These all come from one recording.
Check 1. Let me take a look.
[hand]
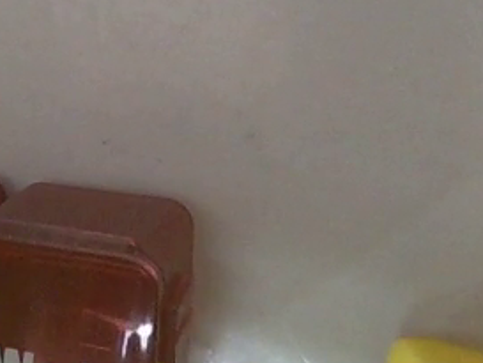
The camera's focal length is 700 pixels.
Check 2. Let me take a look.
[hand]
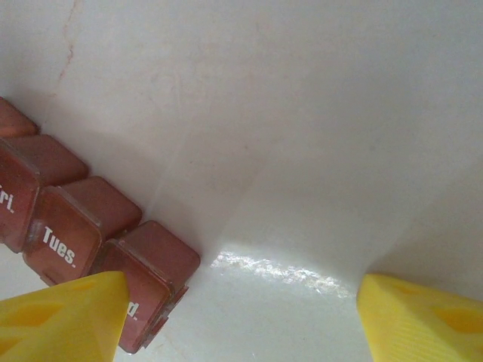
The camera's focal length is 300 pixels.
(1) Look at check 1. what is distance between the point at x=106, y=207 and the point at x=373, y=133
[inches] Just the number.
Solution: 1.4
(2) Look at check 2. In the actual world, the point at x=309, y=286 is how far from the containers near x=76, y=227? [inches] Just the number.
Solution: 3.1
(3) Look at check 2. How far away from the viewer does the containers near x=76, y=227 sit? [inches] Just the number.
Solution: 3.8
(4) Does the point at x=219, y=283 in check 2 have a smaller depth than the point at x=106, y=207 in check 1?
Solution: no
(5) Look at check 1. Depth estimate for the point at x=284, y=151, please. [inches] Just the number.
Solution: 3.6
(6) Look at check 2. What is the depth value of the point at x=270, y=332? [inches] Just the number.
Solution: 4.2
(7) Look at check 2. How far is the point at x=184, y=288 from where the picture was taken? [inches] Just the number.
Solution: 3.9
